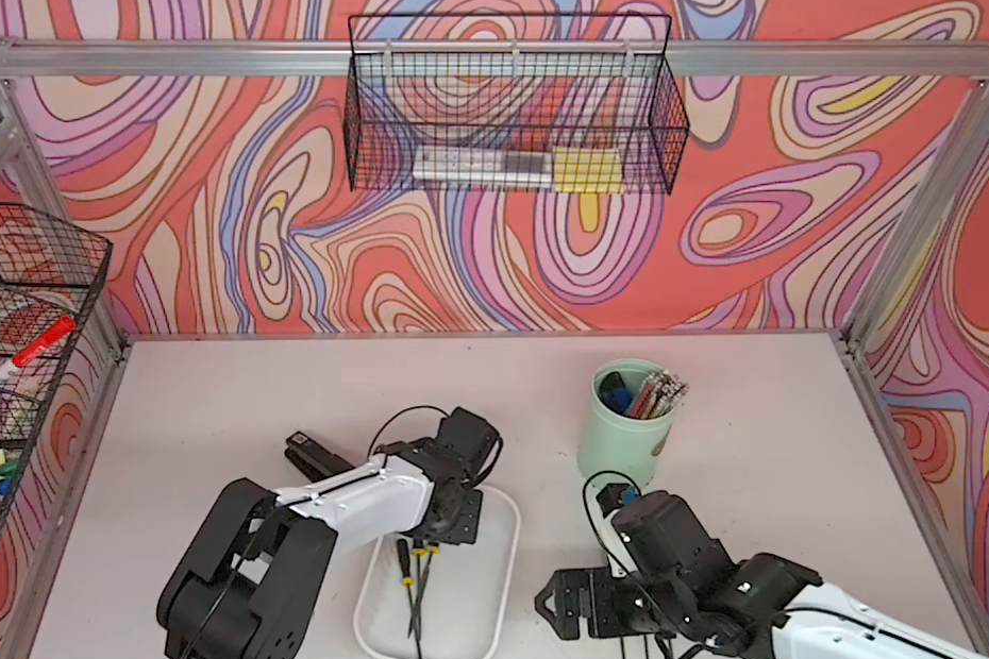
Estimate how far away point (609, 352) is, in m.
1.222
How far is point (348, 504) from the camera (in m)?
0.618
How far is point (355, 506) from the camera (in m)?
0.637
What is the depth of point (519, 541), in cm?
92.6
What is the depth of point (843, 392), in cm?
118.1
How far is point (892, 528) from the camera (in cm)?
101.7
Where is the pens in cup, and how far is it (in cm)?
(661, 389), 91.8 cm
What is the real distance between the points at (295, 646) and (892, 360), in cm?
103.9
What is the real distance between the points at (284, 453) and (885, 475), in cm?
82.7
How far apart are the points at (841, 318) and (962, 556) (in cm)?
41.7
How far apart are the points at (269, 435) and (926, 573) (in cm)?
88.1
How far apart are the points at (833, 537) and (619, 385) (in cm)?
34.3
